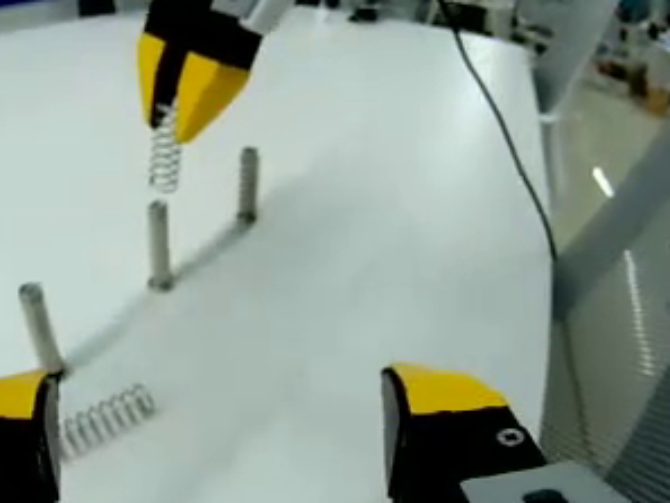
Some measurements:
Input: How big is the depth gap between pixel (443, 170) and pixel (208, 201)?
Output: approximately 0.122 metres
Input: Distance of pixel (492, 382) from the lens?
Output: approximately 0.264 metres
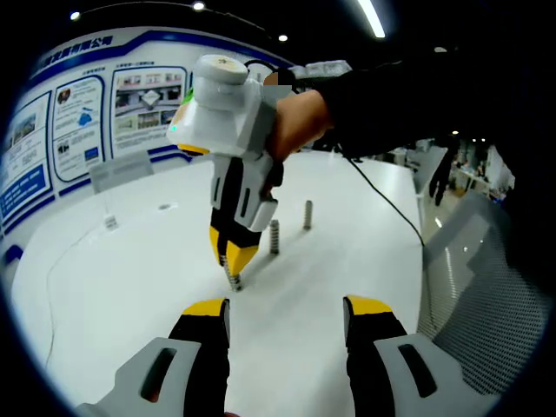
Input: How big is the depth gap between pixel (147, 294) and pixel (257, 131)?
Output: approximately 0.061 metres
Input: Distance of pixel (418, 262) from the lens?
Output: approximately 0.260 metres
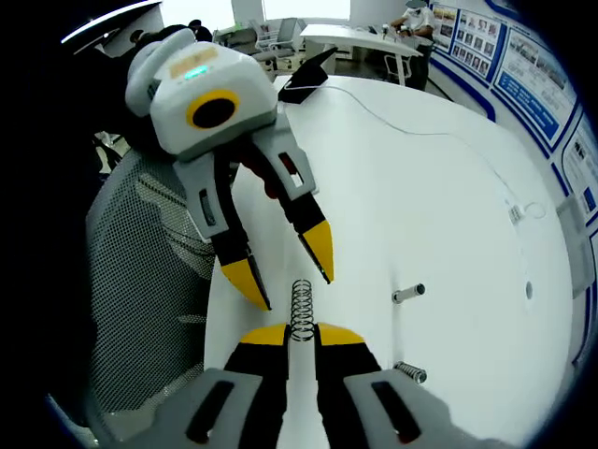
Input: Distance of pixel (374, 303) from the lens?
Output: approximately 0.212 metres
